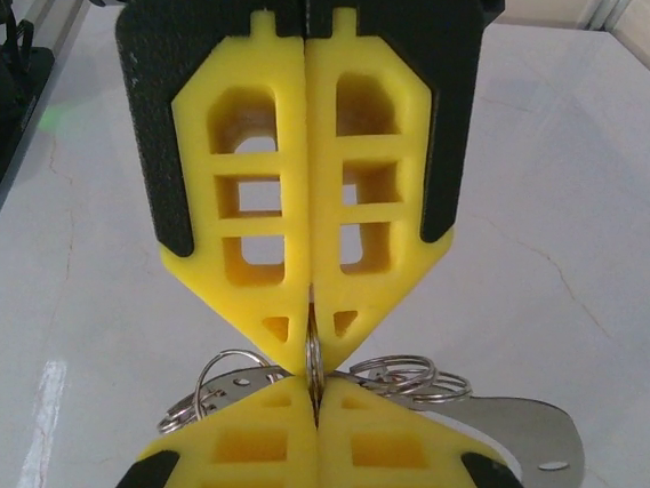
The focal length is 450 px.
distance from the spot at [578, 262] to the spot at [117, 95] (millimetres): 426
farther from camera (the spot at [162, 54] vs the spot at [53, 10]): spot at [53, 10]
shallower of the spot at [101, 390] and the spot at [117, 95]: spot at [101, 390]
the spot at [126, 241] depth (from camera) (millimetres): 309
camera-to-spot at [490, 212] distance (millimetres): 381
the spot at [578, 262] distance from lens (millimetres): 358
